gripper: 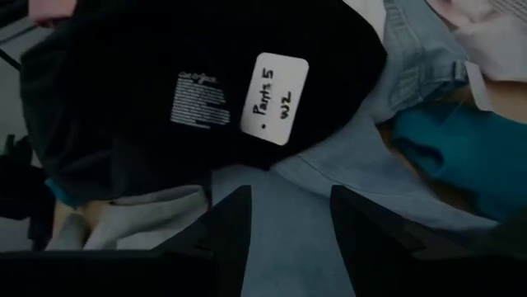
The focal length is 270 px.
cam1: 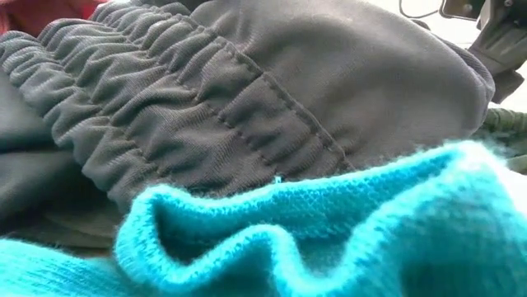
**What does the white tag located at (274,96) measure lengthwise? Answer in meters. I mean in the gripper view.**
0.051

